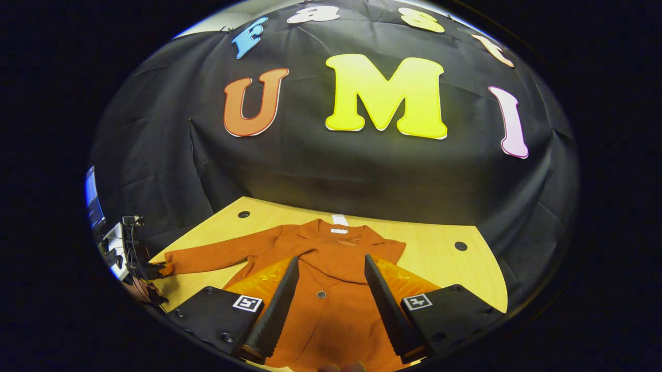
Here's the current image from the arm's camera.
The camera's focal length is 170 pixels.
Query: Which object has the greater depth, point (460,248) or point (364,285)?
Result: Point (460,248).
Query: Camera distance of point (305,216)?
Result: Roughly 0.64 m.
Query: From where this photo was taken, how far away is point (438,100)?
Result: Roughly 0.33 m.
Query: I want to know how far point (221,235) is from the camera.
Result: Roughly 0.49 m.
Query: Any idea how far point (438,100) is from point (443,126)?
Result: Roughly 0.09 m.
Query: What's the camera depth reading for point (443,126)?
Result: Roughly 0.36 m.
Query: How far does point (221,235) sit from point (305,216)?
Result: Roughly 0.34 m.
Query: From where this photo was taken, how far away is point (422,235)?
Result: Roughly 0.52 m.
